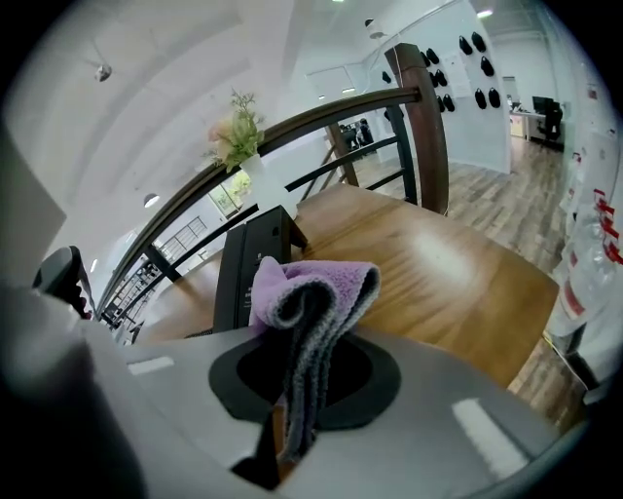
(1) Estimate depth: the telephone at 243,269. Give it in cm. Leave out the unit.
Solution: 19.2
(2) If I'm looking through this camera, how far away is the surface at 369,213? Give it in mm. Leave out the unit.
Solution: 296
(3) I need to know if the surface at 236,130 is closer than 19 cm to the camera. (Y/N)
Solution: N
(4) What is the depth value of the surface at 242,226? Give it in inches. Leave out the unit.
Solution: 9.5
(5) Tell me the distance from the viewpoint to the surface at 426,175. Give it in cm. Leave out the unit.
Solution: 79.6
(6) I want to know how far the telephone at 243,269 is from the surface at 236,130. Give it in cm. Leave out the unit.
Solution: 28.3
